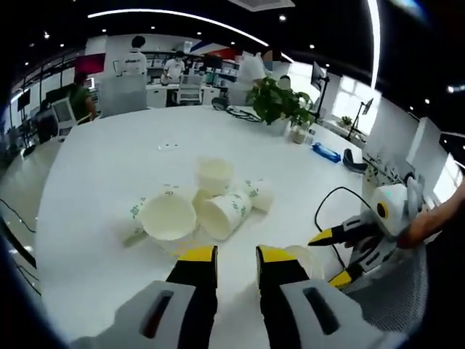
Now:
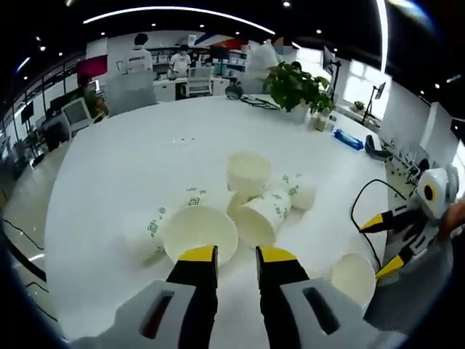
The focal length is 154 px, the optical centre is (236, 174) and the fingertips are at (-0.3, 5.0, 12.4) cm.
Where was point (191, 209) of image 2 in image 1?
[163, 196]
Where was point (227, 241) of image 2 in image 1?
[187, 225]
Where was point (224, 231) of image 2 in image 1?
[187, 218]
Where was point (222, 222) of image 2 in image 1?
[186, 211]
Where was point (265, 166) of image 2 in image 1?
[228, 169]
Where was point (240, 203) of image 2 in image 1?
[205, 198]
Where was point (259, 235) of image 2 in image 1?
[218, 225]
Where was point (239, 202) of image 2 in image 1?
[204, 197]
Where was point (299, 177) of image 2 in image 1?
[260, 182]
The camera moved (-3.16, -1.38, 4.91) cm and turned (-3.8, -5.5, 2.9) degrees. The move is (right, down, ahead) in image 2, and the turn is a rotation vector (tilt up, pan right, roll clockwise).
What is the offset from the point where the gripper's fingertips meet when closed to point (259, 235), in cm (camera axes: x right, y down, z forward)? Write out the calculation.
In image 1: (218, 225)
Lens distortion: too large to triangulate
Estimated depth ~ 19.3 cm
Right of the camera ~ 3.1 cm
Down from the camera ~ 8.1 cm
From the fingertips = (right, down, depth) - fingertips = (3.1, 8.1, 19.3) - (-0.3, 5.0, 12.4) = (3.4, 3.1, 6.9) cm
Would closing now pinch that exact spot? no
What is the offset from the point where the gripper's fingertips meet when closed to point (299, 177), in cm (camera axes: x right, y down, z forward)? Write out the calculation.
In image 1: (260, 182)
Lens distortion: too large to triangulate
Estimated depth ~ 25.5 cm
Right of the camera ~ 11.2 cm
Down from the camera ~ 0.5 cm
From the fingertips = (right, down, depth) - fingertips = (11.2, 0.5, 25.5) - (-0.3, 5.0, 12.4) = (11.5, -4.5, 13.1) cm
Would closing now pinch that exact spot? no
